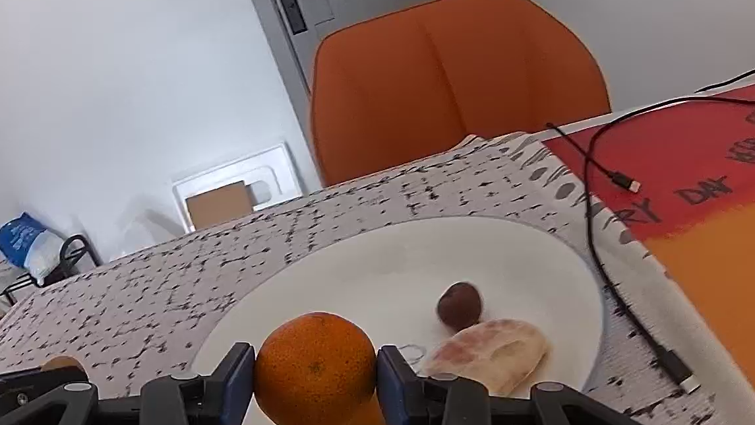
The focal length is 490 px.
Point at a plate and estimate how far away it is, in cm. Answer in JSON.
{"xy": [370, 257], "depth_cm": 30.6}
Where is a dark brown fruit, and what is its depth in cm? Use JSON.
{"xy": [459, 306], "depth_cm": 24.4}
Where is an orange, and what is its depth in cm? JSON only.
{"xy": [316, 379], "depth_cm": 11.7}
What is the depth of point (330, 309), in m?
0.29
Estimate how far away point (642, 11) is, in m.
0.81
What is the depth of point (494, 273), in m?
0.26
